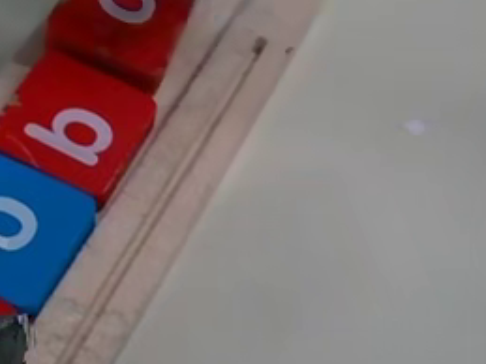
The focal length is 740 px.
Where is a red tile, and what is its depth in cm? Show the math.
Location: (74, 124)
Edge pixels: (18, 94), (134, 155)
Apparent size = √((134 - 18)² + (155 - 94)²) = 131 px
True size ≈ 3.1 cm
Depth = focal length × true size / apparent size = 740 × 3.1 / 131 = 17.5 cm
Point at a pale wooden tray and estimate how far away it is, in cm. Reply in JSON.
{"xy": [258, 2], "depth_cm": 20.7}
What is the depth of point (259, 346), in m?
0.166
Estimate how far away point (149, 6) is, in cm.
18.8
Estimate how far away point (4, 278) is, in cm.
15.7
